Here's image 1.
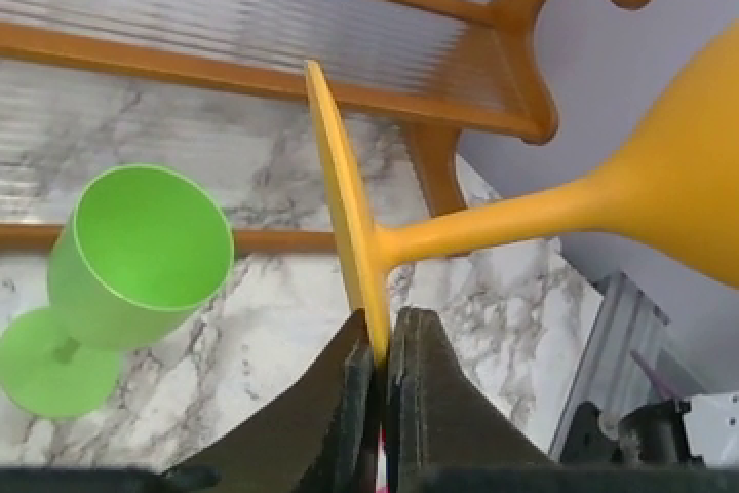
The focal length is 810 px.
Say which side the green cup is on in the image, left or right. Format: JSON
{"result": "left"}

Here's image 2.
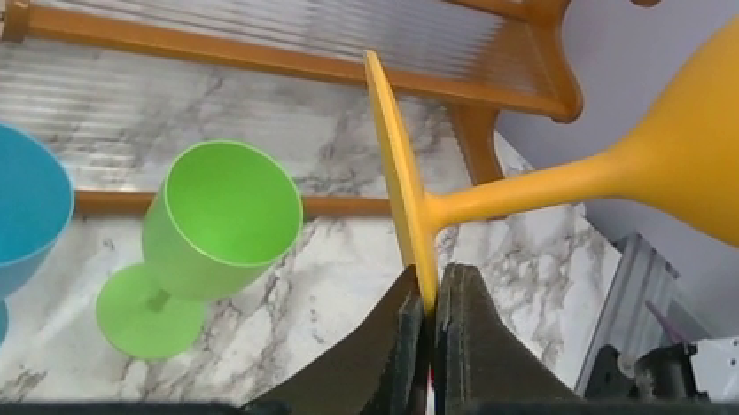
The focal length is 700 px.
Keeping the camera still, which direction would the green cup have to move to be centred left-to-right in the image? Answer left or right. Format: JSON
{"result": "right"}

